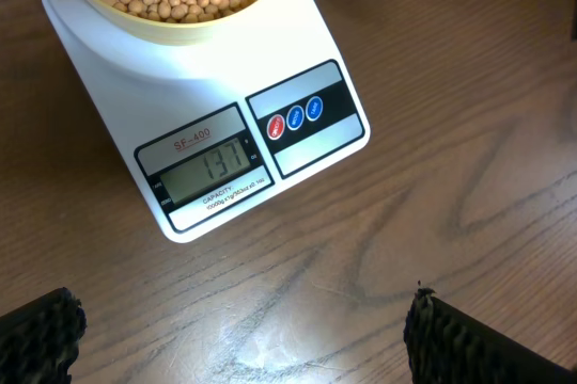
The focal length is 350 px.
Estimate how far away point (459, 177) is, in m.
0.265
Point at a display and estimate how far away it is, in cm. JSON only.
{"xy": [200, 174], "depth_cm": 20.4}
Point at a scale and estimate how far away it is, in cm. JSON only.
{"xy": [231, 112], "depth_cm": 20.7}
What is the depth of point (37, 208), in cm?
20.0
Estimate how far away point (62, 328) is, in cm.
8.9
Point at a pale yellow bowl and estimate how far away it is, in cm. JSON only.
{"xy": [138, 25], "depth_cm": 15.8}
